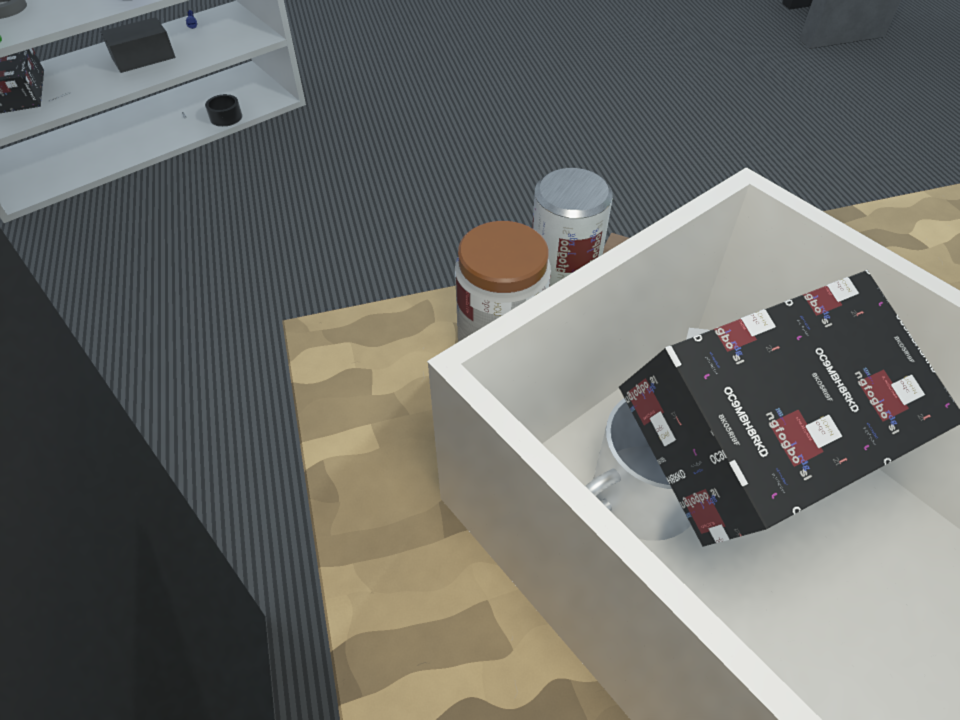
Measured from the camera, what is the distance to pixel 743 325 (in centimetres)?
40.5

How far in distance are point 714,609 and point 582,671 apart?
10.3 centimetres

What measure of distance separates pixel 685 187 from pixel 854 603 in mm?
1575

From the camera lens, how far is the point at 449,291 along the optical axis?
0.693m

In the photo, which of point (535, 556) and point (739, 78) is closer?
point (535, 556)

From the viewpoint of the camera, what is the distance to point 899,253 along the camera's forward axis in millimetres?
726

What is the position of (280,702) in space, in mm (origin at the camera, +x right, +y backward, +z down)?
(-310, -1100, 532)

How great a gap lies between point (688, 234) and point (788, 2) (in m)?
2.548

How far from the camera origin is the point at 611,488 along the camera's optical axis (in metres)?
0.504

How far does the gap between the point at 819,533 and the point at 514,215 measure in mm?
1410

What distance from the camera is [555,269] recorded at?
2.065 ft

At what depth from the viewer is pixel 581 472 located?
562mm

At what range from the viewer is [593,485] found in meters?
0.478

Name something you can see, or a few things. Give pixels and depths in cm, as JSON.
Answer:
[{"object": "box", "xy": [787, 406], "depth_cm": 39.1}]

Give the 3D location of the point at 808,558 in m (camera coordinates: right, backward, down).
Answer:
(0.240, -0.516, 0.145)

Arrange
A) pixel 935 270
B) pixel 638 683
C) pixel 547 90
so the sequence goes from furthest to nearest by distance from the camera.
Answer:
pixel 547 90, pixel 935 270, pixel 638 683

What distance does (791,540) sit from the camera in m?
0.525

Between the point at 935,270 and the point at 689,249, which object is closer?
the point at 689,249
